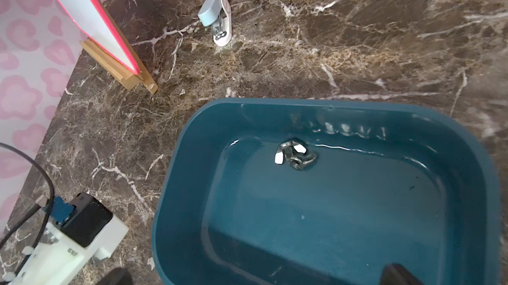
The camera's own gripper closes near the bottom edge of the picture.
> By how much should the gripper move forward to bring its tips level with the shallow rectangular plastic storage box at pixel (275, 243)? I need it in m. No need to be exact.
Around 0.12 m to go.
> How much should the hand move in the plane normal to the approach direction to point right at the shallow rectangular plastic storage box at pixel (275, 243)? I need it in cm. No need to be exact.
It's 2 cm right and 11 cm down in the gripper's frame.
